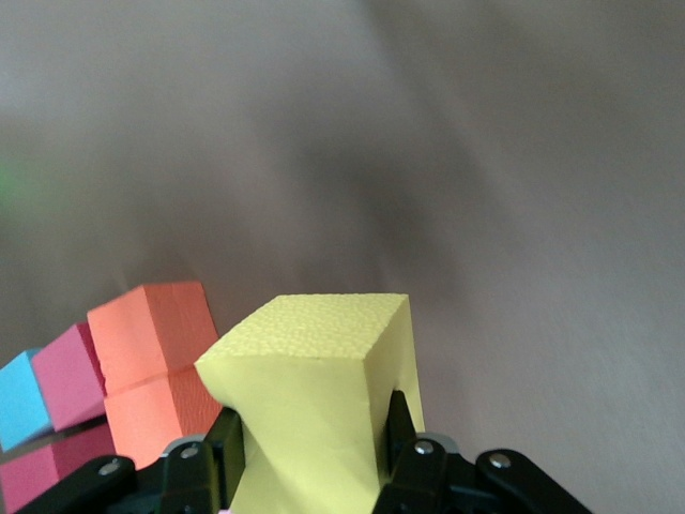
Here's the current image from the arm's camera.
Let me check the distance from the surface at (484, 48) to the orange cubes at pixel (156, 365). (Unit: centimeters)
29.2 cm

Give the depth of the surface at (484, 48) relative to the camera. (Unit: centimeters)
25.8 cm

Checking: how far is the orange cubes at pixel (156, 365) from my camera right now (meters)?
0.269 m

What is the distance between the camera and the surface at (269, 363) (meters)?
0.120 m

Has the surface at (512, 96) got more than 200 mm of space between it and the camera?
yes

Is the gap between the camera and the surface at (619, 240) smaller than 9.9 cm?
no

